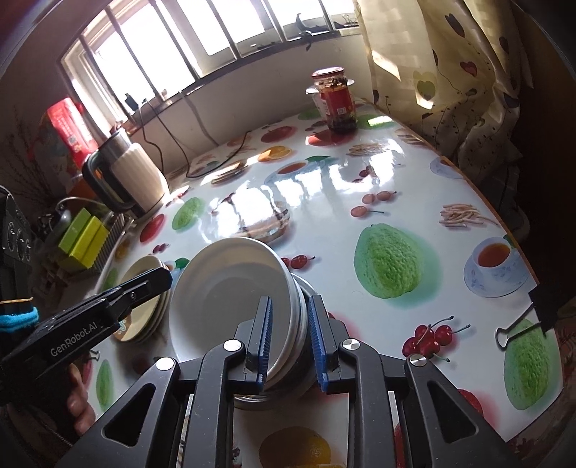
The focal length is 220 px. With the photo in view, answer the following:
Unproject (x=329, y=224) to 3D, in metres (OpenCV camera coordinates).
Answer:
(0.051, -0.025, 0.268)

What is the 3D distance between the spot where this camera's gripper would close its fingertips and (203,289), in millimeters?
80

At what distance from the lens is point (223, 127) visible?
1.982 feet

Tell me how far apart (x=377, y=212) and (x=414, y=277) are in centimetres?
9.5

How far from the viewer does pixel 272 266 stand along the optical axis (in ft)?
0.496

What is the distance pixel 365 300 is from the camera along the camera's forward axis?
0.196 m

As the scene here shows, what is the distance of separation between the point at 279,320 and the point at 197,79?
2.268 ft

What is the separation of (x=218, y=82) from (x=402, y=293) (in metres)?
0.679

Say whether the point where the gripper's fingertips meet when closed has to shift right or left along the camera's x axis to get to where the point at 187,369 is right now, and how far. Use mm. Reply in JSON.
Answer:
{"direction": "left", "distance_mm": 38}

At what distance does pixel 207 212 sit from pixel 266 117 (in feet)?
1.289

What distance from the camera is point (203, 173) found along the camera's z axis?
51.6 centimetres

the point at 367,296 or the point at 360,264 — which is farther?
the point at 360,264

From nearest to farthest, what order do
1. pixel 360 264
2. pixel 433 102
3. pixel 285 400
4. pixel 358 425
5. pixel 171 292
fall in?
pixel 358 425, pixel 285 400, pixel 360 264, pixel 171 292, pixel 433 102

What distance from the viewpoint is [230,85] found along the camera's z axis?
1.658 feet

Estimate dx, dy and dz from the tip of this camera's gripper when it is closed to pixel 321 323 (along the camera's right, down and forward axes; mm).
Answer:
(14, -2, -36)

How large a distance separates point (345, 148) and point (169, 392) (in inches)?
15.93

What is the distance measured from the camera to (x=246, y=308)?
152 millimetres

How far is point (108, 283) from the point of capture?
0.392 meters

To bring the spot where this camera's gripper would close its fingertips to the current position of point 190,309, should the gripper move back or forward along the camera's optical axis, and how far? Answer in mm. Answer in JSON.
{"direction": "forward", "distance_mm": 32}

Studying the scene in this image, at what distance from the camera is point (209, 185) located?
0.457 meters

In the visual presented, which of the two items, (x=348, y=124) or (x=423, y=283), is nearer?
(x=423, y=283)

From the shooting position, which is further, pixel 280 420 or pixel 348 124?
pixel 348 124

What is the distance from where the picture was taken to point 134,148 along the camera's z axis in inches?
16.19

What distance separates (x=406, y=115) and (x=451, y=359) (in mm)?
547

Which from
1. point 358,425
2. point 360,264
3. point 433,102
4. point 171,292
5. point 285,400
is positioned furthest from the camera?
point 433,102

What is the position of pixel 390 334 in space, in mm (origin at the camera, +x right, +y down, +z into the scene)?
(90, 78, 167)

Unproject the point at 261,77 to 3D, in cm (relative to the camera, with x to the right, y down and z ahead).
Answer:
(-7.4, -47.6, 49.5)
